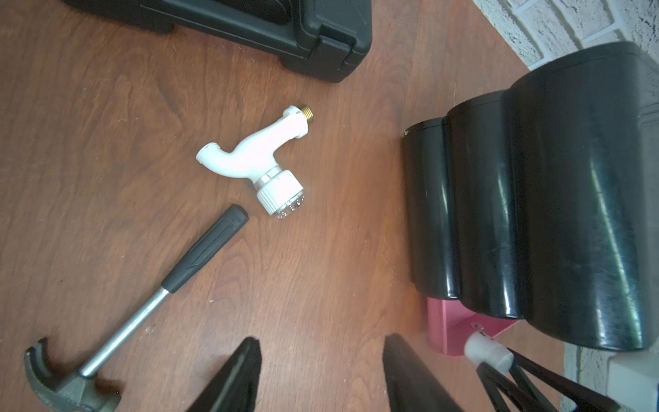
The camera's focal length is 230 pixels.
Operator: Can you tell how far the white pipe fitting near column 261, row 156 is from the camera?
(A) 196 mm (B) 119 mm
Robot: (A) 196 mm
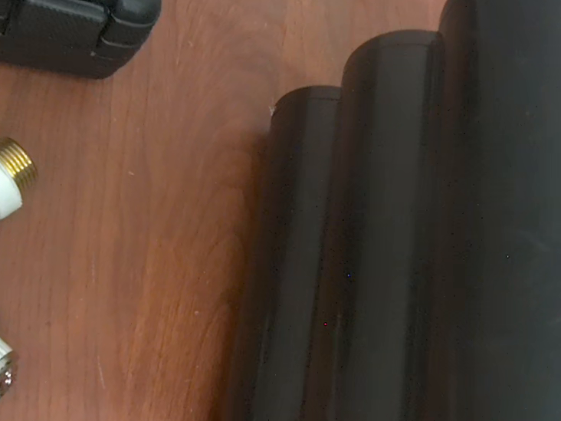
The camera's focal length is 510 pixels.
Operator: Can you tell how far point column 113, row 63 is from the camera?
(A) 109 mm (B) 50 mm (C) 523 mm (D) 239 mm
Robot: (D) 239 mm
